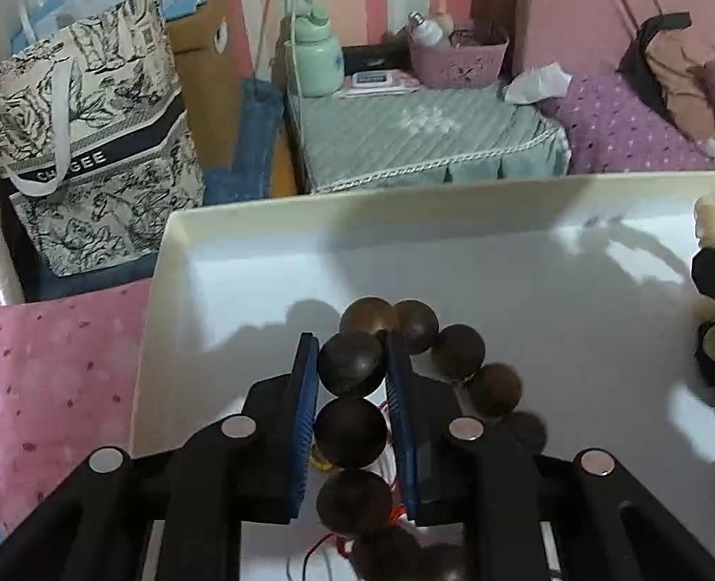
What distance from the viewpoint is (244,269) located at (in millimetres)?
183

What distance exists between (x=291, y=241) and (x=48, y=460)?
0.138m

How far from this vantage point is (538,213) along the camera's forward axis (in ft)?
0.597

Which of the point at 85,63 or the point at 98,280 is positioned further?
the point at 98,280

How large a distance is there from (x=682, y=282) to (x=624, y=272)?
37mm

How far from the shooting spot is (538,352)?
6.37 inches

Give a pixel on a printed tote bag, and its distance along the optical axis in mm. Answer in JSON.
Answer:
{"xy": [91, 130], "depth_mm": 391}

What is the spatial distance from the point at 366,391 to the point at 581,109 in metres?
0.764

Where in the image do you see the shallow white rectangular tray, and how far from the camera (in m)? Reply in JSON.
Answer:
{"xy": [246, 242], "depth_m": 0.176}

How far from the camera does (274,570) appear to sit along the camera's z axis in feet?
0.402

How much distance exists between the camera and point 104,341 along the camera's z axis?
6.45 inches

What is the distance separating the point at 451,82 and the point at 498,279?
0.733 metres

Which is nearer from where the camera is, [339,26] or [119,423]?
[119,423]

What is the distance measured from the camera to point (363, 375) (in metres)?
0.113

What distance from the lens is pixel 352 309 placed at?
0.130m

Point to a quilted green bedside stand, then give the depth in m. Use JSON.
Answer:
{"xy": [421, 137], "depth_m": 0.706}

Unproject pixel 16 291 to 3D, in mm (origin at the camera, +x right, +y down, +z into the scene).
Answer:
(-332, 12, 329)

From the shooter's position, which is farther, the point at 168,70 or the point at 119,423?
the point at 168,70

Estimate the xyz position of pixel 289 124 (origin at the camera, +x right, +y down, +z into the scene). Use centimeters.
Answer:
(-13.2, -32.0, 79.4)

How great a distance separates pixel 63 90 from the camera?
33.3cm
